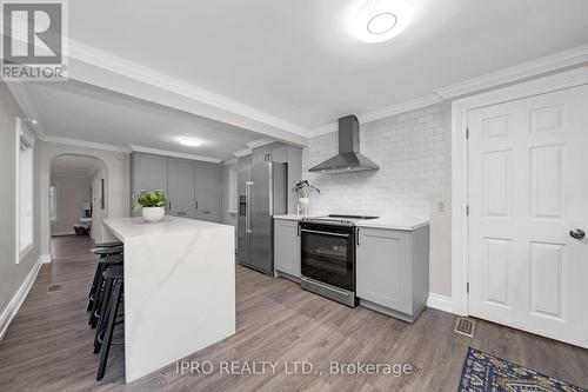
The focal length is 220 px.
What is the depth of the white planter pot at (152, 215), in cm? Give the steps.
Edge pixels: (141, 214), (164, 214)
Actual size ≈ 24.2 cm
Size in pixels = 164 - 141 = 23 px
Distance from the camera = focal length · actual size / size in pixels = 220 · 24.2 / 23 = 231.5 cm
